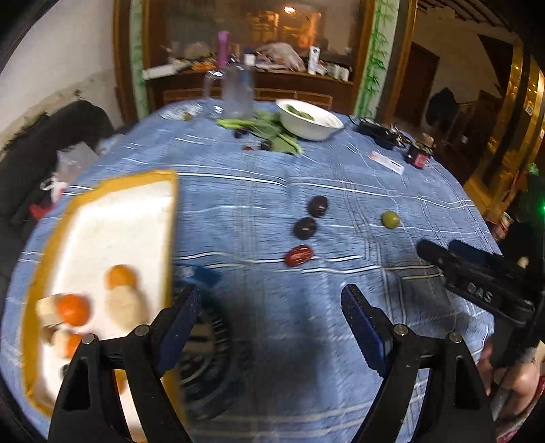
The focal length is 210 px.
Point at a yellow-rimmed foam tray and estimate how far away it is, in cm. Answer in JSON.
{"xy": [123, 222], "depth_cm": 22.7}
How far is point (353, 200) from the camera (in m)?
0.293
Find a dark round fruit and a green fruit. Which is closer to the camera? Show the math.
Dark round fruit: pixel (305, 228), depth ≈ 22.8 cm
Green fruit: pixel (390, 219), depth ≈ 25.2 cm
Compare the depths: 22.8 < 25.2
Closer to the camera: dark round fruit
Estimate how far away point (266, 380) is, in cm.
13.3
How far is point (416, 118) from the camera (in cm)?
323.3
